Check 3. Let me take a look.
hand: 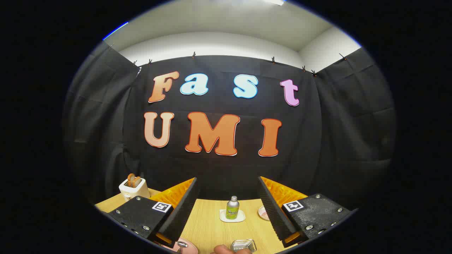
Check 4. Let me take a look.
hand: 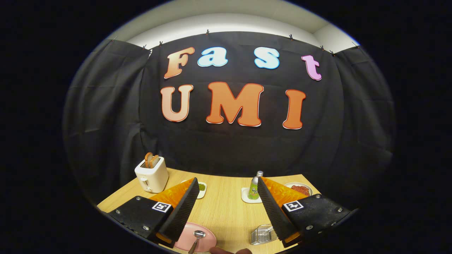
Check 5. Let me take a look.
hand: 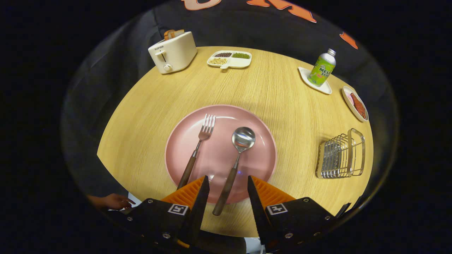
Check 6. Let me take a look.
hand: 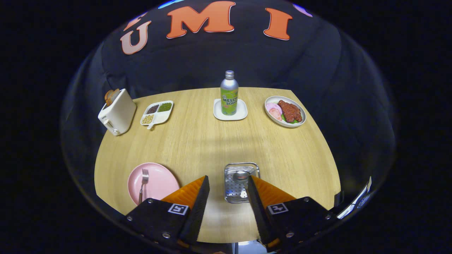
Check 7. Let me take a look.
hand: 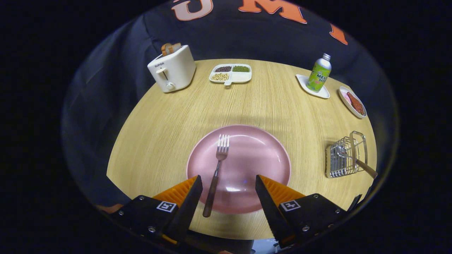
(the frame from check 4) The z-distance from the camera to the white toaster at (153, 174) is 42.2 centimeters.
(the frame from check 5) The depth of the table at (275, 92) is 29.5 centimeters.
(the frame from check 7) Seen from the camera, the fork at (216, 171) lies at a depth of 22.0 centimeters.
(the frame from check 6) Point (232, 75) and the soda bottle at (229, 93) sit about 6.6 centimeters from each other.
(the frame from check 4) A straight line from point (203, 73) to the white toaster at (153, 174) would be 76.3 centimeters long.
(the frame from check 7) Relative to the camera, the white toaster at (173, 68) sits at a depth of 28.9 centimeters.
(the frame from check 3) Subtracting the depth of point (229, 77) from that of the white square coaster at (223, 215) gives -32.6 centimeters.
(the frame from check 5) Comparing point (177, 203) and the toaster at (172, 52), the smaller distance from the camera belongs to point (177, 203).
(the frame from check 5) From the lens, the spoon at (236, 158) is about 21.8 centimeters away.
